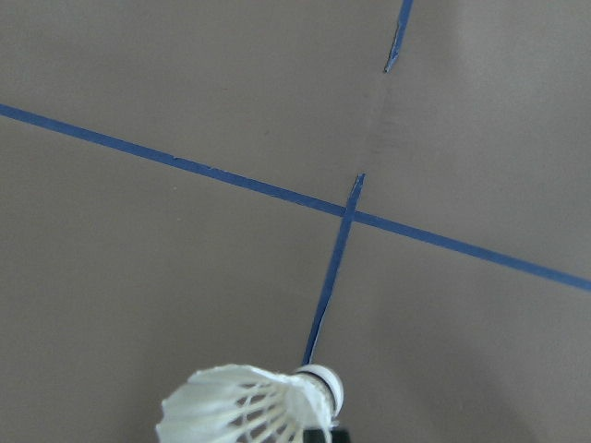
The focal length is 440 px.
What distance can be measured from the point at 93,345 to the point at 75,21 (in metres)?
0.29

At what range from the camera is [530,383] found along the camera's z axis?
385mm

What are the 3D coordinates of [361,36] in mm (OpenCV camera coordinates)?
(65, -188, 423)

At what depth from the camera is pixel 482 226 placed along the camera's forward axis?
403 mm

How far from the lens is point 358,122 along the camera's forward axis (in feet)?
1.34

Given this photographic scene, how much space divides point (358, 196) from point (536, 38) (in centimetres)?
25.1

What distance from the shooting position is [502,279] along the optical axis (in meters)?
0.40

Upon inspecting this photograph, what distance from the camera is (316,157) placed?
1.314 feet

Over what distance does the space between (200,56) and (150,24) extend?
0.186 feet

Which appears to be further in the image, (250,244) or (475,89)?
(475,89)

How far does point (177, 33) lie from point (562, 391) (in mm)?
479

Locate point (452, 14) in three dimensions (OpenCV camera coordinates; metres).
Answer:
(0.159, -0.216, 0.435)

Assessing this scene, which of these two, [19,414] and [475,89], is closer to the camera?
[19,414]

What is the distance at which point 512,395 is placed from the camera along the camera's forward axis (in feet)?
1.25

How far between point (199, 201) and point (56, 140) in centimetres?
13.7

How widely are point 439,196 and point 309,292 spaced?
0.493 ft

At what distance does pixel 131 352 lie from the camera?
0.36m

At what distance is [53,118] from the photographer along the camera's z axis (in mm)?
386

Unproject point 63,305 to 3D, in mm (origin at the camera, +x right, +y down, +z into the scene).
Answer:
(-194, 64, 364)

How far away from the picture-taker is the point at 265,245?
385mm
